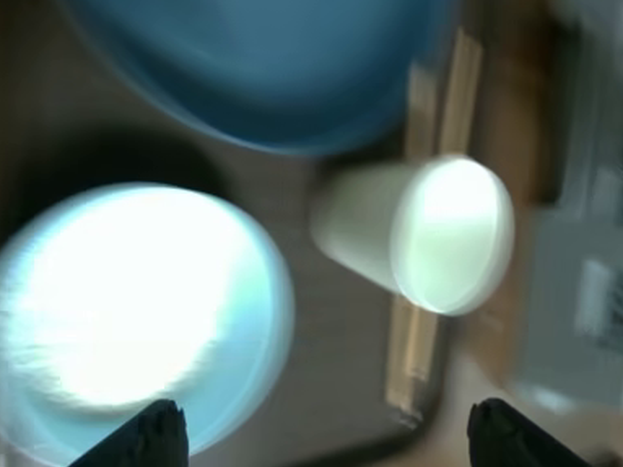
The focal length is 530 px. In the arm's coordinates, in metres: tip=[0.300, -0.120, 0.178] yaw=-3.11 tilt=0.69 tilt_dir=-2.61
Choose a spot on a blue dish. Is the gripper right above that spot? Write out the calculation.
Blue dish: at (264, 36)
Going straight down, the gripper lands at: (95, 268)
Gap right in the image ≈ 0.091 m
Gap up in the image ≈ 0.112 m
Image right, in the arm's axes = (cos(yaw), sin(yaw)) = (cos(-3.11), sin(-3.11)) = (-1.000, -0.032)
Image up, in the arm's axes = (-sin(yaw), cos(yaw)) = (0.032, -1.000)
Move = gap right * image right + gap up * image up = 0.091 * (-1.000, -0.032) + 0.112 * (0.032, -1.000) = (-0.087, -0.115) m
Target = tip + move = (0.300, -0.120) + (-0.087, -0.115) = (0.213, -0.235) m
Length of the move = sqrt((-0.087)^2 + (-0.115)^2) = 0.144 m
Lined up (within 0.02 m)? 0.144 >= 0.02, so no
